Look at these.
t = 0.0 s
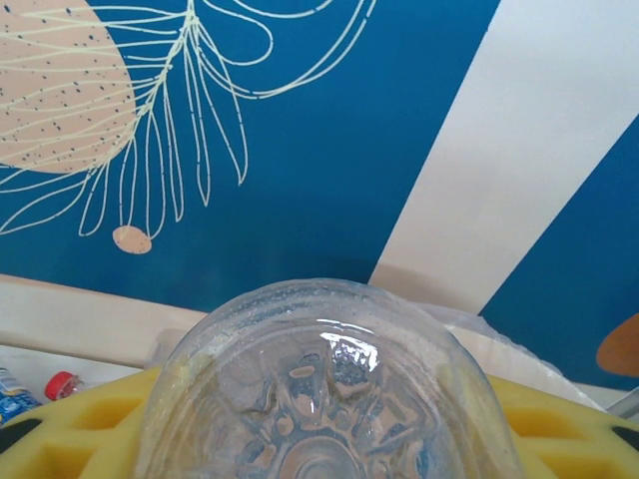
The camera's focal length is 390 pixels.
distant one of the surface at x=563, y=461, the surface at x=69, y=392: The surface at x=69, y=392.
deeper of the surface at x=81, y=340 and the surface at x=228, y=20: The surface at x=81, y=340.
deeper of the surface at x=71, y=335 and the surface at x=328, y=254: The surface at x=71, y=335.
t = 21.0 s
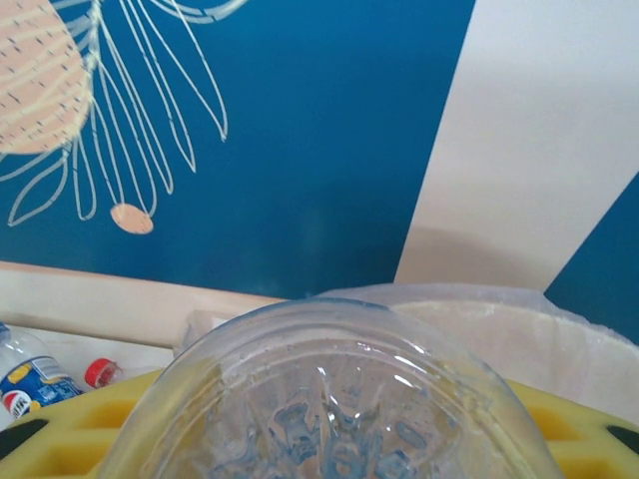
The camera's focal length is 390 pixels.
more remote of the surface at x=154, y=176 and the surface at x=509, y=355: The surface at x=154, y=176.
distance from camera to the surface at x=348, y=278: 0.35 m.
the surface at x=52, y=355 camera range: 0.46 m.
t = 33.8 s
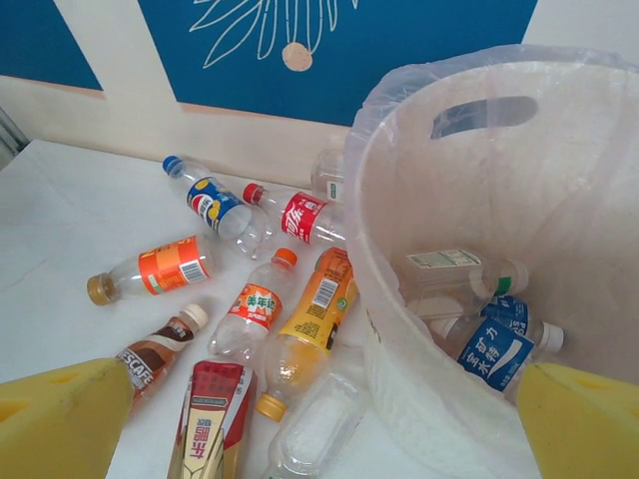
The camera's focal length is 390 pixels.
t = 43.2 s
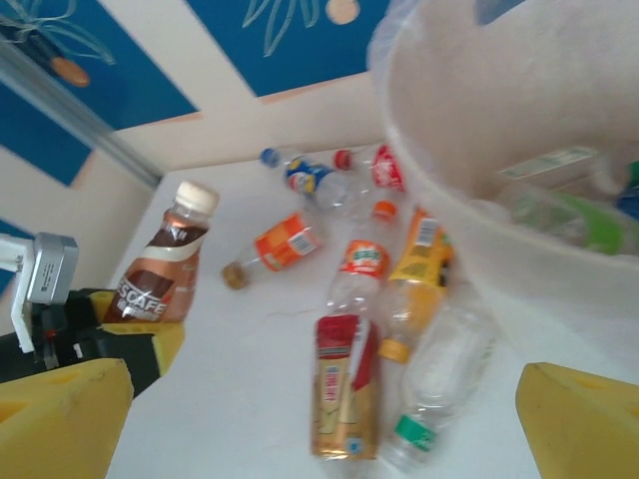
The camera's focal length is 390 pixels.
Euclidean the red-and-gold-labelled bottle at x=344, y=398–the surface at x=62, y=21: 0.65 m.
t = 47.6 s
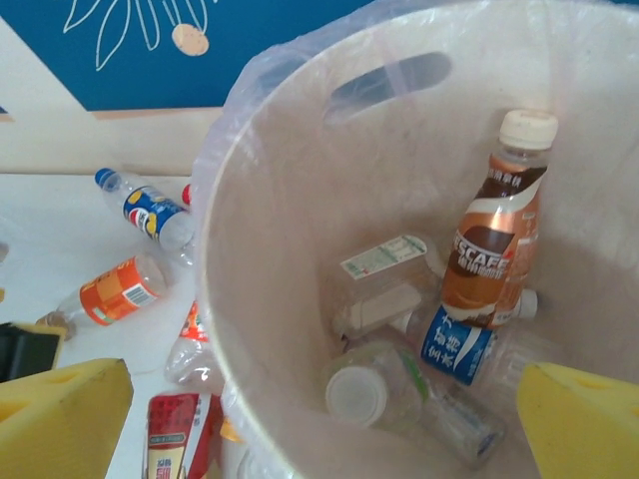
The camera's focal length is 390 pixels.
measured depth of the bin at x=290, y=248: 0.26 m.
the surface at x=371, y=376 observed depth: 0.22 m.
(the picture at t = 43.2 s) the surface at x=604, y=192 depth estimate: 0.35 m.
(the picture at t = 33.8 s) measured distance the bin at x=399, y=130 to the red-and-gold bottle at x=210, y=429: 0.31 m.
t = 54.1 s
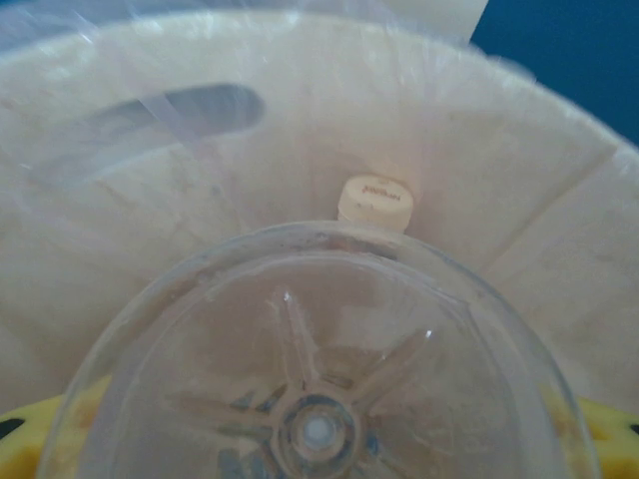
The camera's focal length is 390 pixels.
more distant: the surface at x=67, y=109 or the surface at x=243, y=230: The surface at x=243, y=230.
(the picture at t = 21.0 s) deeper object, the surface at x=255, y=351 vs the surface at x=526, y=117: The surface at x=526, y=117.
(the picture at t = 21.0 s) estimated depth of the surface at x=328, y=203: 0.29 m.
